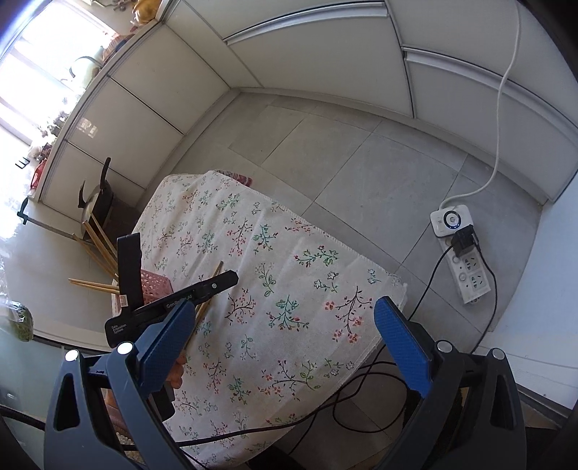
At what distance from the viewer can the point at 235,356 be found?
0.27 meters

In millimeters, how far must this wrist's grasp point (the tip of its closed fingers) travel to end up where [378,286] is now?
136

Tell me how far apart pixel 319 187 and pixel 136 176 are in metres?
1.09

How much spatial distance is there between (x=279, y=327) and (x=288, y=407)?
104mm

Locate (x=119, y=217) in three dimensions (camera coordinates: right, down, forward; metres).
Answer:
(-0.835, -0.111, 0.890)

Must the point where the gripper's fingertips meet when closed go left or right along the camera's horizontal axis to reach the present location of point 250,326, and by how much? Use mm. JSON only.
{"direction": "left", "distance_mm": 47}

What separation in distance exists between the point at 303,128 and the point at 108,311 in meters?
1.12

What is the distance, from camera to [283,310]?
0.26m

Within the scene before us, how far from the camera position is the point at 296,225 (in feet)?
1.00

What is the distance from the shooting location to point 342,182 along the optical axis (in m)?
0.59

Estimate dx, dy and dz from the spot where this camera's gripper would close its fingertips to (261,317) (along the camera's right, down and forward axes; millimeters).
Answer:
(-32, 64, 144)

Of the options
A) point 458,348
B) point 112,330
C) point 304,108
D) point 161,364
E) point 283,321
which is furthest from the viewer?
point 304,108

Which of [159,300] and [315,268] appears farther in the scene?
[315,268]

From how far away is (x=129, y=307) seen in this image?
17.5cm

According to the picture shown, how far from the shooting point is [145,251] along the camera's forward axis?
0.49 metres

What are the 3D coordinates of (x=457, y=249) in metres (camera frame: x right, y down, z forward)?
(0.335, 0.020, 0.339)

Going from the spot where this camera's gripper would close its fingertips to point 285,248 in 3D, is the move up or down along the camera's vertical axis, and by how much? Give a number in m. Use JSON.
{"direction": "up", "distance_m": 0.024}

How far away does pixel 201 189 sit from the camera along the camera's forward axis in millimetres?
452

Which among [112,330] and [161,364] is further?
[112,330]

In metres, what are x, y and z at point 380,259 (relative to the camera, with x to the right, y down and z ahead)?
(0.218, 0.045, 0.474)

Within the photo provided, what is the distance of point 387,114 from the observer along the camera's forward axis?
1.819 ft

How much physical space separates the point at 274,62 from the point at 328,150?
15.77 inches

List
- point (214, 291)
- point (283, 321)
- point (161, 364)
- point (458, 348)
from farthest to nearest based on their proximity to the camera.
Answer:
point (458, 348)
point (283, 321)
point (214, 291)
point (161, 364)

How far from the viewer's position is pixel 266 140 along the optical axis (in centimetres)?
83.6

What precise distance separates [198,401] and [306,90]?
0.94 m

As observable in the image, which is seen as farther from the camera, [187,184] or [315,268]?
[187,184]

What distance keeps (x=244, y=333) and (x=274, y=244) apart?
12.7cm
